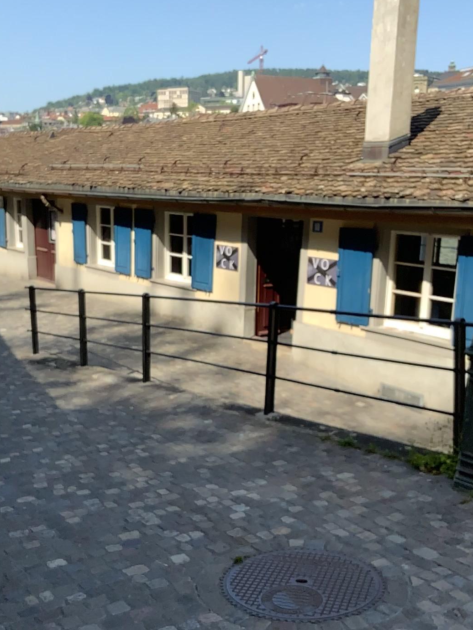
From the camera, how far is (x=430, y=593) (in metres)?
3.08

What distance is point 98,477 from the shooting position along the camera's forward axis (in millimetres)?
4858

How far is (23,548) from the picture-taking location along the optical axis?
3.70 m

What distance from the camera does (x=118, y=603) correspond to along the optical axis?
308cm

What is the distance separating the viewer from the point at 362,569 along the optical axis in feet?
10.9

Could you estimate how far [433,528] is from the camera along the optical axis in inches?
149

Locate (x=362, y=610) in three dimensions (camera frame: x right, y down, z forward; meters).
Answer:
(0.51, 1.21, 2.95)

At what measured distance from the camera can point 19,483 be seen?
4715mm

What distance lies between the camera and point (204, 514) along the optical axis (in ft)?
13.6

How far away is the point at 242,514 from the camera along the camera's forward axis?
4.13 metres
